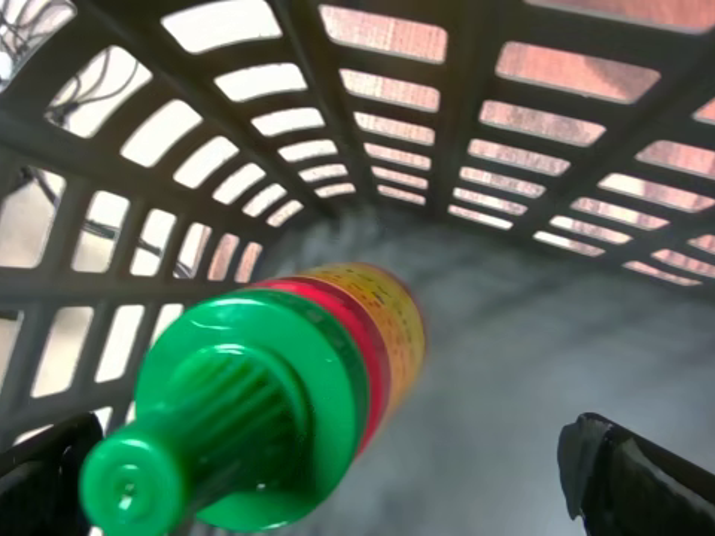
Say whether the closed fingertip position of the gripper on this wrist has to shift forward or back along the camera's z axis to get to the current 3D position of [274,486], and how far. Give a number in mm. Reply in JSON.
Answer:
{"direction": "back", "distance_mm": 17}

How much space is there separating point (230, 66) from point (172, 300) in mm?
89

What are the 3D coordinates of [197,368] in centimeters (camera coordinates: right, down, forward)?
(-2.5, 1.6, 7.5)

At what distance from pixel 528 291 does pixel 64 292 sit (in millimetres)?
183

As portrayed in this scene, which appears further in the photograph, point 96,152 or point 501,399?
point 501,399

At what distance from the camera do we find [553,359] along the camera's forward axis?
0.219 metres

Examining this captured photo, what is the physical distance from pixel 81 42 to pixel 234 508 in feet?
0.306

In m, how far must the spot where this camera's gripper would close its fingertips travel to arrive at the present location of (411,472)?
0.148

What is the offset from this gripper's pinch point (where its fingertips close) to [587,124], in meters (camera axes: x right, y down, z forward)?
(0.054, -0.065, 0.011)

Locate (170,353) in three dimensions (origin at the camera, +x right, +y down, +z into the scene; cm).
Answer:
(-3.2, 1.5, 8.2)

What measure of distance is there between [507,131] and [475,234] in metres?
0.106

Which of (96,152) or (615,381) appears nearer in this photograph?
(96,152)

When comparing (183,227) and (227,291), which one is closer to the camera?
(183,227)

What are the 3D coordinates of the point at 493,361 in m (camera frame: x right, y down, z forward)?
(0.062, 0.043, 0.223)

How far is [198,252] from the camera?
179 millimetres

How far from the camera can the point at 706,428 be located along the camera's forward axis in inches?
8.25

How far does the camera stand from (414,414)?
8.95 inches

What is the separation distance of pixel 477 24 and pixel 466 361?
16.7 cm

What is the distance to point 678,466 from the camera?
7.2 cm

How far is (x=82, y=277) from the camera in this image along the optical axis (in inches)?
5.05

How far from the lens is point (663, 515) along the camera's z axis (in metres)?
0.072

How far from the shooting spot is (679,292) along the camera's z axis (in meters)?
0.207

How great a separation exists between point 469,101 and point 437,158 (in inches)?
1.60

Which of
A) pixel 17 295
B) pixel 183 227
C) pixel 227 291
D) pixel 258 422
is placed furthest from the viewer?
pixel 227 291

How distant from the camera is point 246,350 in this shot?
3.08 inches

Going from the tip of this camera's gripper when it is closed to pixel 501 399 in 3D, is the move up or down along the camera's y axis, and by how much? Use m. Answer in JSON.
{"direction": "down", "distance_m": 0.026}

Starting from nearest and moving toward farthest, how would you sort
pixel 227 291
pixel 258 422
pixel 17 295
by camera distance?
1. pixel 258 422
2. pixel 17 295
3. pixel 227 291
